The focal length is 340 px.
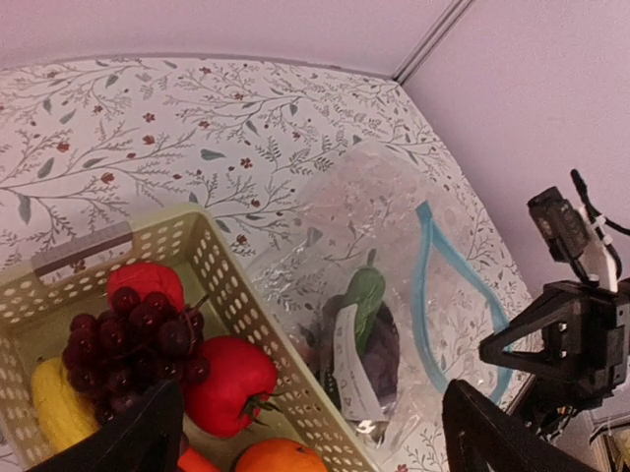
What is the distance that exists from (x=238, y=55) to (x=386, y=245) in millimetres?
419

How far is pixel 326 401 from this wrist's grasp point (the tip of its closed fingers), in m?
0.152

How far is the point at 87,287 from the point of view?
23.7 centimetres

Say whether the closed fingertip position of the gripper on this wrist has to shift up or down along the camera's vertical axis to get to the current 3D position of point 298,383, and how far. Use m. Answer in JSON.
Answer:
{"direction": "down", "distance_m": 0.064}

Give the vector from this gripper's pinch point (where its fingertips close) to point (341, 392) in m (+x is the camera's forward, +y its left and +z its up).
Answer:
(0.144, -0.022, -0.072)

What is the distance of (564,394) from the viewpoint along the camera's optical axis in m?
0.401

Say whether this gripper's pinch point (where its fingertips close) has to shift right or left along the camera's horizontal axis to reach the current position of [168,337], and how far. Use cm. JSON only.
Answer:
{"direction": "left", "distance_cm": 8.2}

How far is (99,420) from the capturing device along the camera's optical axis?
0.165 meters

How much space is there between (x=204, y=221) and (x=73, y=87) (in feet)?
1.017

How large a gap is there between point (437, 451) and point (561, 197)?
325 millimetres

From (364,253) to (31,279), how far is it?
1.201ft

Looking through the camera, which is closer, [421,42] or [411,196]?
[411,196]

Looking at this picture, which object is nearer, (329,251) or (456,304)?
(329,251)

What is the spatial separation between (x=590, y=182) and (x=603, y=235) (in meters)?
0.482

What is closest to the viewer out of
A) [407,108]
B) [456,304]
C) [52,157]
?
[52,157]

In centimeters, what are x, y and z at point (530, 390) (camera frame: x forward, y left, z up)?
(45.2, -37.8, -27.6)

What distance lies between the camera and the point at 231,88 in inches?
18.60

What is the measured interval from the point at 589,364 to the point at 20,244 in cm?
48.9

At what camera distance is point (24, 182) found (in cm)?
26.3

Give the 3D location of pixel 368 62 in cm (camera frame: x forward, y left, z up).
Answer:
(71.2, -13.3, 39.7)

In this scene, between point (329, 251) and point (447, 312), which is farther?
point (447, 312)

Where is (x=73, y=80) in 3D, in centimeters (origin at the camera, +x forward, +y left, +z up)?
(34.8, 32.7, 20.8)

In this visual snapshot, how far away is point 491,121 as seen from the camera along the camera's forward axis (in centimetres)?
64.8

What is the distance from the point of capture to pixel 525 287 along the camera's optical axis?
23.34 inches

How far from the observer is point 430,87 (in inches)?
29.87

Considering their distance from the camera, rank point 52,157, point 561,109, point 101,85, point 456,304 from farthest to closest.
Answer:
point 561,109 > point 456,304 > point 101,85 > point 52,157

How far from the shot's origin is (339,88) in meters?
0.611
